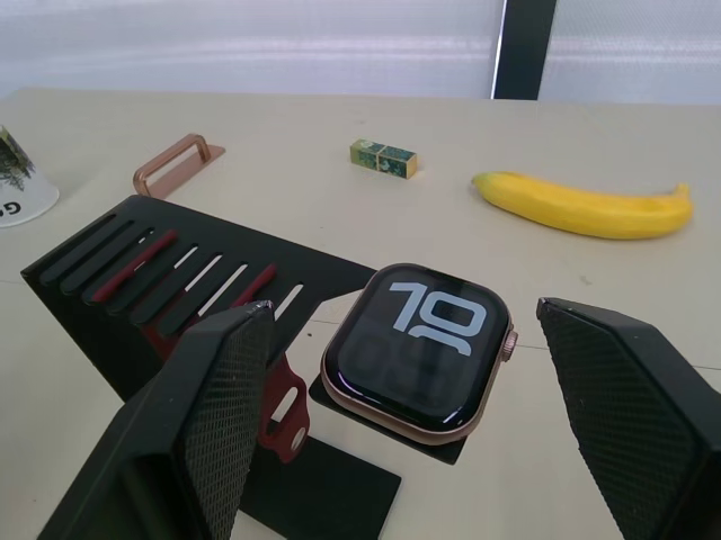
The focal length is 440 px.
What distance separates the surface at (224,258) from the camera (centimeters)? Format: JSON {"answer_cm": 14.0}
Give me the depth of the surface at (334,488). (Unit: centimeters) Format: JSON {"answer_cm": 24.2}
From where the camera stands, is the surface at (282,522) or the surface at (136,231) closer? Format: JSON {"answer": "surface at (136,231)"}
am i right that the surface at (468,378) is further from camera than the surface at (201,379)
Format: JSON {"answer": true}
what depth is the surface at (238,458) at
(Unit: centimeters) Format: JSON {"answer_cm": 8.2}
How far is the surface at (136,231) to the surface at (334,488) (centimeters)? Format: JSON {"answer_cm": 17.3}
